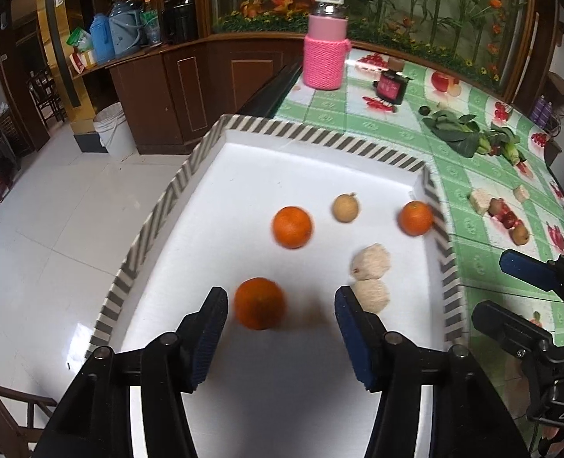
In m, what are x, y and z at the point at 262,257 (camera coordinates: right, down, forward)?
(-0.015, 0.022, 0.179)

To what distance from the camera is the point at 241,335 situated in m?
0.145

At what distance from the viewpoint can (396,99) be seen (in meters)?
0.378

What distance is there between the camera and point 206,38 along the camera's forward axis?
931 millimetres

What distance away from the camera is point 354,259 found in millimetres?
179

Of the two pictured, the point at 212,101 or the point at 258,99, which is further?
the point at 212,101

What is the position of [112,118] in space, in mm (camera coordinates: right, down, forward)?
(-1169, -763, 1223)

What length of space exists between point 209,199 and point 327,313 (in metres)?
0.137

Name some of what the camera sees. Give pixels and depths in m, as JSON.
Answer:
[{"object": "white tray", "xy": [253, 169], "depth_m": 0.233}]

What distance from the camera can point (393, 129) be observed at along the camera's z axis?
12.62 inches

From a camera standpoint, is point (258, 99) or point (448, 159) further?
point (258, 99)

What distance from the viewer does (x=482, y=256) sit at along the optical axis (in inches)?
7.65

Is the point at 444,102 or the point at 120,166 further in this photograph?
the point at 120,166

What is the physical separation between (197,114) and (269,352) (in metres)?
1.499

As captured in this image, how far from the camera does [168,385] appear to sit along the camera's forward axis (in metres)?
0.052

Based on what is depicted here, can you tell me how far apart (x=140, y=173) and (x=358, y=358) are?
164.8cm

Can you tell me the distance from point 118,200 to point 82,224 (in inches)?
11.84

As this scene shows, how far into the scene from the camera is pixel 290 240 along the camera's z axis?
172 mm
